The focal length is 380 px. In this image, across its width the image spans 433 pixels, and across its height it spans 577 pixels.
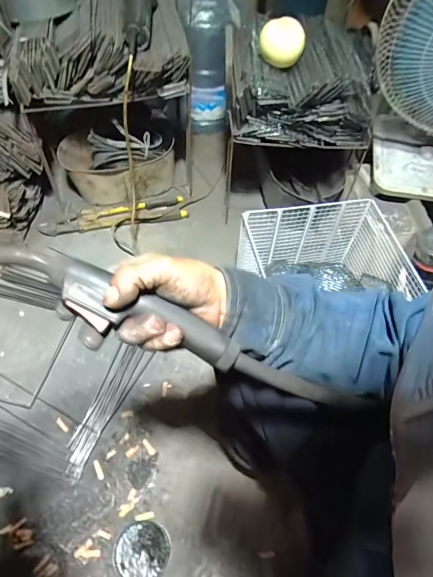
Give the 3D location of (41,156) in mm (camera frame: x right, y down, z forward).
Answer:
(-444, -334, 963)

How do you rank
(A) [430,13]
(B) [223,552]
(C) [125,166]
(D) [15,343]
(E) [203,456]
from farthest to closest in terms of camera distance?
(C) [125,166]
(D) [15,343]
(E) [203,456]
(B) [223,552]
(A) [430,13]

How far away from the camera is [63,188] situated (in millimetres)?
1132

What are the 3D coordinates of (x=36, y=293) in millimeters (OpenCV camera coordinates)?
(-468, 14, 987)

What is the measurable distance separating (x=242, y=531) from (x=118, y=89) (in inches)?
37.23

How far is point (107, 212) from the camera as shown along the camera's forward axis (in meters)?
1.11

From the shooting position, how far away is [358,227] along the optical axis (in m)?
0.91

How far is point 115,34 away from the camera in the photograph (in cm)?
80.8

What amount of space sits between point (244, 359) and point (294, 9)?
1404 millimetres

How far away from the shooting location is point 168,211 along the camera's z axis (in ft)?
3.73

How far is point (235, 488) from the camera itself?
75.6 cm

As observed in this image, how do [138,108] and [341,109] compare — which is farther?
[138,108]

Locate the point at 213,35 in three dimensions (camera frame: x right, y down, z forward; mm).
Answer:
(-9, -704, 1055)

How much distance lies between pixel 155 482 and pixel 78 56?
2.938 ft

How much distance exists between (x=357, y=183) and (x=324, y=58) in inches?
13.53

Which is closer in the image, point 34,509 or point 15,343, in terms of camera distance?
point 34,509

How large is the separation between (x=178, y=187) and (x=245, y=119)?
0.39 metres

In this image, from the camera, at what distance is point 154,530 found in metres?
0.69

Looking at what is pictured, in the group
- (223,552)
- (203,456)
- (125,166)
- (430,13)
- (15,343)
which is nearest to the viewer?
(430,13)

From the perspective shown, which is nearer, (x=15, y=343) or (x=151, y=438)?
(x=151, y=438)

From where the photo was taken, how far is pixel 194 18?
3.391 feet

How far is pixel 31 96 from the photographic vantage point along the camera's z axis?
0.84 m

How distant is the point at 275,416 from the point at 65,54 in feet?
2.73
